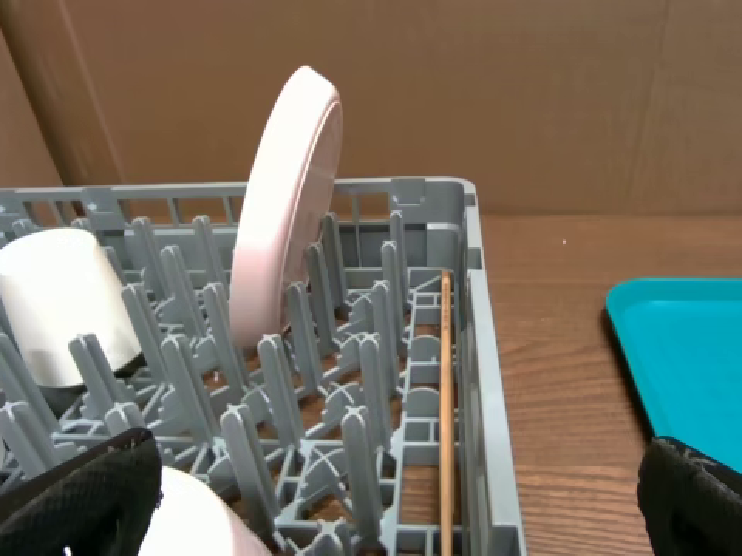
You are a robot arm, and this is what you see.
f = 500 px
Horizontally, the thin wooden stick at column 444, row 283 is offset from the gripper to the right.
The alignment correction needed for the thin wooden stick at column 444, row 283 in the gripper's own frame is 34mm right and 116mm down.
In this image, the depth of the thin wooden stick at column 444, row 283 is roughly 421mm.
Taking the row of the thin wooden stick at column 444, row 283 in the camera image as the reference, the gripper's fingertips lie below it.
